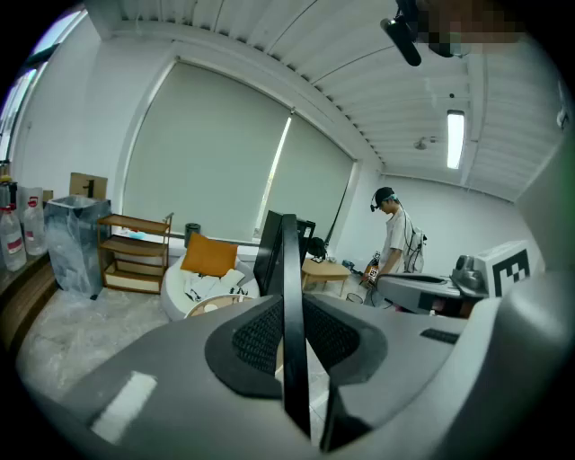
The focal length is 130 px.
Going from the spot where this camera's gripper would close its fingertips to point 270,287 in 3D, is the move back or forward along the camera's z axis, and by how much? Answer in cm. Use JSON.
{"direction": "forward", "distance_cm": 120.2}

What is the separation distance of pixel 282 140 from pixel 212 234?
1.585 m

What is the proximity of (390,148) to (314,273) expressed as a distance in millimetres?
2778

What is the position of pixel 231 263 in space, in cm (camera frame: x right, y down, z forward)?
(-62.3, 37.6, 137.7)

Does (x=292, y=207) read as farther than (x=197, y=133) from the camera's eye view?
Yes

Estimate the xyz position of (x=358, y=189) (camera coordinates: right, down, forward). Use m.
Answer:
(1.437, -0.832, 2.595)

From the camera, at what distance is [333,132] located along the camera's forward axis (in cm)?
194.6

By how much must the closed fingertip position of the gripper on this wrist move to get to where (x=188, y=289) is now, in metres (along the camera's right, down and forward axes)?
(-0.873, 0.470, 0.841)

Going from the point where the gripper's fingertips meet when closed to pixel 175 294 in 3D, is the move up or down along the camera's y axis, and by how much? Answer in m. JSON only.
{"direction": "down", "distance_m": 0.469}

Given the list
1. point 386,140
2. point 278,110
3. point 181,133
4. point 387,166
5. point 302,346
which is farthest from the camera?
point 387,166

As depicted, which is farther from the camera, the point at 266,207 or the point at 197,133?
the point at 266,207

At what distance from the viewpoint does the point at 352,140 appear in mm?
2133

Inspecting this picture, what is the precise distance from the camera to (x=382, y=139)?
1.952 m

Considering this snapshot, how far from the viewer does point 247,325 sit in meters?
0.060

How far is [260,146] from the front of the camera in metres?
1.567

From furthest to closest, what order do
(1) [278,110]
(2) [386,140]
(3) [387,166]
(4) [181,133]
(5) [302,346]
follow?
(3) [387,166] → (2) [386,140] → (1) [278,110] → (4) [181,133] → (5) [302,346]

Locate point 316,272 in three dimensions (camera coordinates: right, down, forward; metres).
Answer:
(0.356, 0.565, 1.684)

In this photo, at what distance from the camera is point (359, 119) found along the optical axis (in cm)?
172.4

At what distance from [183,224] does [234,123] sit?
1344 mm

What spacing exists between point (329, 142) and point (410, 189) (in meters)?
2.212

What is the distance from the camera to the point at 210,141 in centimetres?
125.4

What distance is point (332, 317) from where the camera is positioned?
6.8cm

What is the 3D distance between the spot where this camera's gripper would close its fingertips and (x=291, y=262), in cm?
2.6

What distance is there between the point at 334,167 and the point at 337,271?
1.845 meters

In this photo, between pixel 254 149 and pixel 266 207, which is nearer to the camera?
pixel 254 149

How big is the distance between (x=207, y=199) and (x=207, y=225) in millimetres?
310

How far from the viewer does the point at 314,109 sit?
5.259 ft
